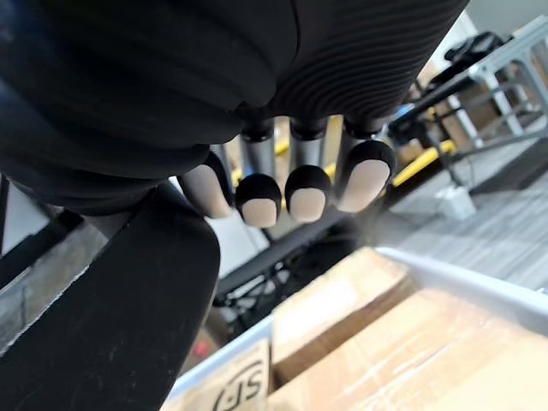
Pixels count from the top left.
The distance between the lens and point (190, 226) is eleven centimetres.
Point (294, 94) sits eight centimetres from the camera.
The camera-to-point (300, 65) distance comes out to seven centimetres.
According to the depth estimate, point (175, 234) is ten centimetres from the camera.
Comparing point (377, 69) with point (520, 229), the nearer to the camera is point (377, 69).
